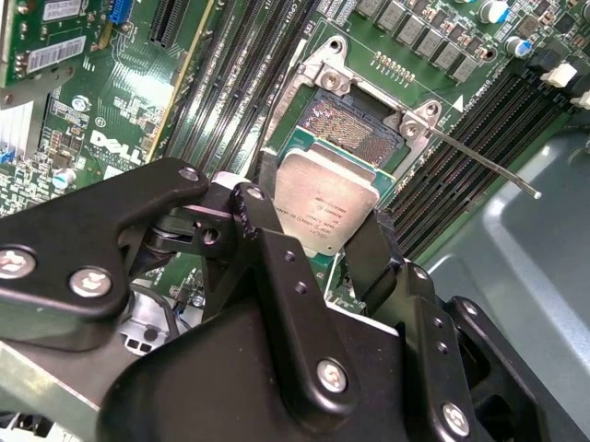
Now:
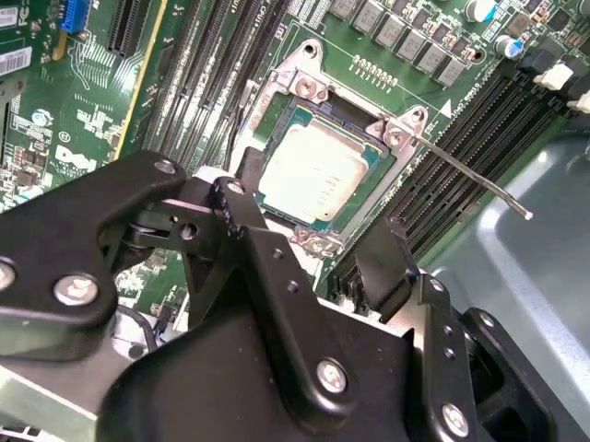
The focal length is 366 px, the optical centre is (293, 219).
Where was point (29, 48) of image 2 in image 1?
[84, 37]
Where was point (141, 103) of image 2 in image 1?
[181, 90]
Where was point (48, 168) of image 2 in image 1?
[82, 151]
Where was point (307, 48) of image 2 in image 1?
[333, 44]
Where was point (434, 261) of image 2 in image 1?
[442, 248]
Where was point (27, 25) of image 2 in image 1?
[85, 15]
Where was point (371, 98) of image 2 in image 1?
[390, 92]
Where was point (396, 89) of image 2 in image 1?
[413, 84]
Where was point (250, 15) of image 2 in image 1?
[283, 12]
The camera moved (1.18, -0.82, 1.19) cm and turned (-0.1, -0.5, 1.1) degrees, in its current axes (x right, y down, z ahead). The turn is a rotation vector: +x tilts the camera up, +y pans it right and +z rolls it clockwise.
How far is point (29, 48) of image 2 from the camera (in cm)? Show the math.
In image 1: (84, 37)
Lens distortion: small
Without the rotation = (84, 37) rotated by (0.1, 0.5, -1.1) degrees = (85, 41)
Parallax in x = 85 − 29 = 56 px
Pixels from centre = 85 − 293 = -208 px
Depth = (focal length × move right − pixels from centre × move ahead) / parallax = (366 × 1.18 − (-208) × 1.19) / 56 = (431.88 − (-247.52)) / 56 = 679.4 / 56 = 12.1 cm
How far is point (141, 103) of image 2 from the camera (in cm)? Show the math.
In image 1: (181, 90)
Lens distortion: small
Without the rotation = (181, 90) rotated by (0.1, 0.5, -1.1) degrees = (182, 92)
Parallax in x = 182 − 141 = 41 px
Pixels from centre = 182 − 293 = -111 px
Depth = (focal length × move right − pixels from centre × move ahead) / parallax = (366 × 1.18 − (-111) × 1.19) / 41 = (431.88 − (-132.09)) / 41 = 563.97 / 41 = 13.8 cm
